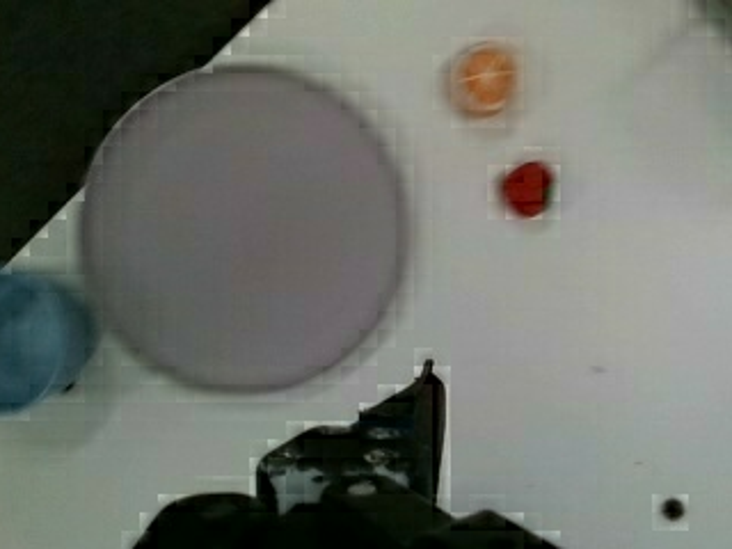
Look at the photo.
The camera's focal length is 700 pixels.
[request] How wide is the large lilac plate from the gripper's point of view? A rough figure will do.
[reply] 0.25 m
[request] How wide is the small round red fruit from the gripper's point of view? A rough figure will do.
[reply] 0.04 m
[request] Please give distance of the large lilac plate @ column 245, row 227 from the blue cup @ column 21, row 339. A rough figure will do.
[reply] 0.18 m
